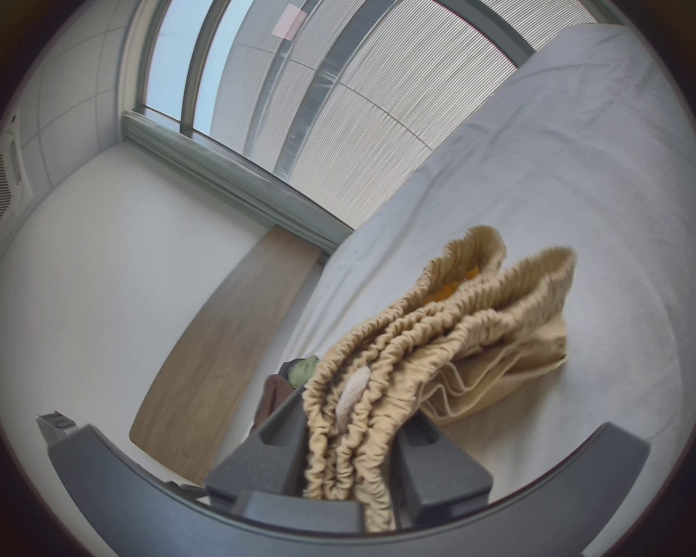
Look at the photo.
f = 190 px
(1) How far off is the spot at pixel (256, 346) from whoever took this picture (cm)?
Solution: Its depth is about 84.0 centimeters.
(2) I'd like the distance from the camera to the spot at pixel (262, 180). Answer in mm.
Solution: 1041 millimeters.
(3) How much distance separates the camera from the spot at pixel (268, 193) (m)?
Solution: Depth: 1.058 meters.
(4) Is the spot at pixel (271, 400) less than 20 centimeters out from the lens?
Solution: No.
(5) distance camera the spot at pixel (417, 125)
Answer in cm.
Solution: Depth: 71.2 centimeters.
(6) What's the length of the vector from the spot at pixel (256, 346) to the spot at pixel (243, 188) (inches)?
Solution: My estimate is 38.2 inches.
